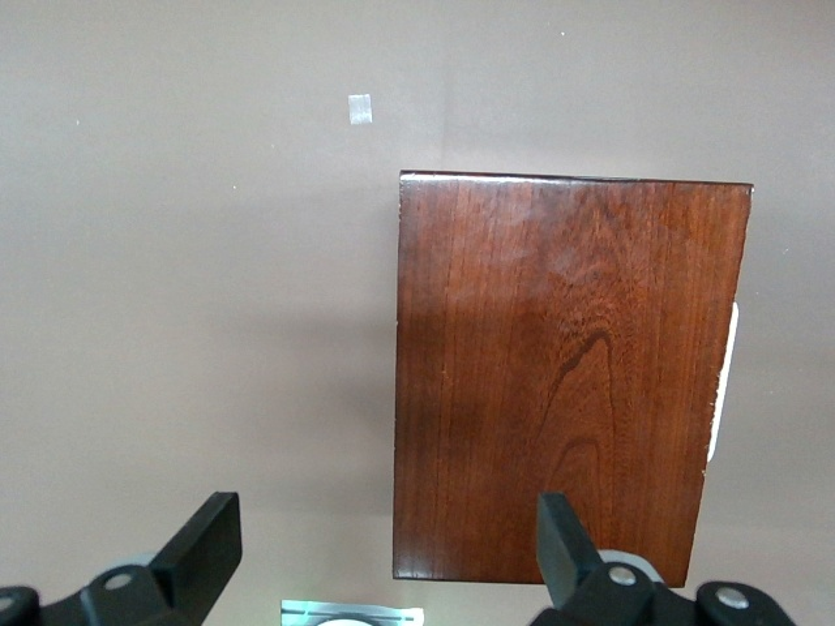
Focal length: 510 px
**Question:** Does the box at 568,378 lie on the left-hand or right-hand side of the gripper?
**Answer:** Right

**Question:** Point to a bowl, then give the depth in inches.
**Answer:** No bowl in view

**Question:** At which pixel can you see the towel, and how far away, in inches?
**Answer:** Not in view

